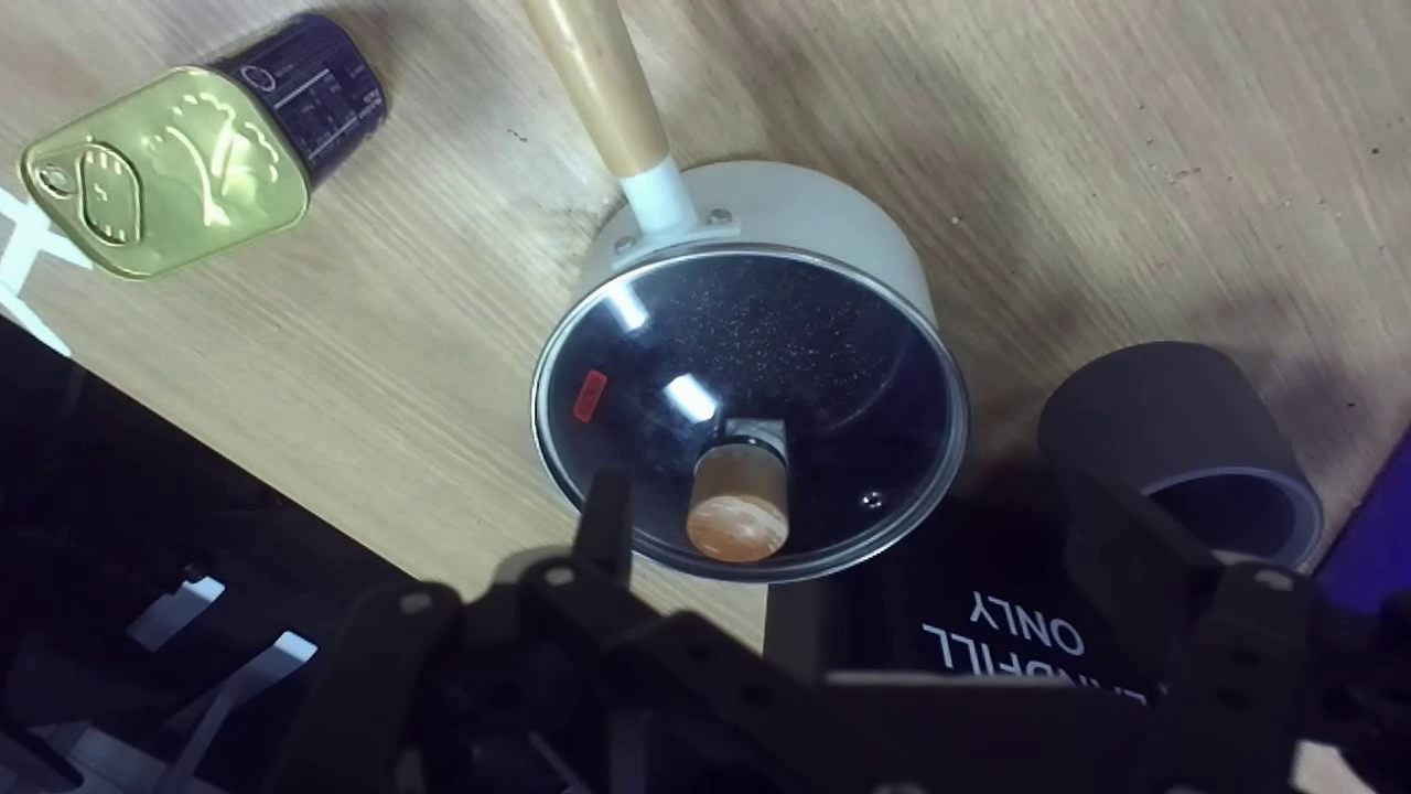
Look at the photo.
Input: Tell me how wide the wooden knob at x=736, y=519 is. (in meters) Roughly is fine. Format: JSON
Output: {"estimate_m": 0.03}
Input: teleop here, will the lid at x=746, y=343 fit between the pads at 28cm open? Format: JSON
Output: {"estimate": true}
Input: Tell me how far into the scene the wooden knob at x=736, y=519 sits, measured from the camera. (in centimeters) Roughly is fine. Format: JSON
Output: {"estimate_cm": 29}
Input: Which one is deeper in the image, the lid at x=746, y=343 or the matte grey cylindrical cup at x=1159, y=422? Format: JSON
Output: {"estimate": "matte grey cylindrical cup"}
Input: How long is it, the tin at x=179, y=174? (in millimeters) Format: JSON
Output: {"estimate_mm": 121}
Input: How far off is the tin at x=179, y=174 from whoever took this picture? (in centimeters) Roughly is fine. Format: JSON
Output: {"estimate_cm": 27}
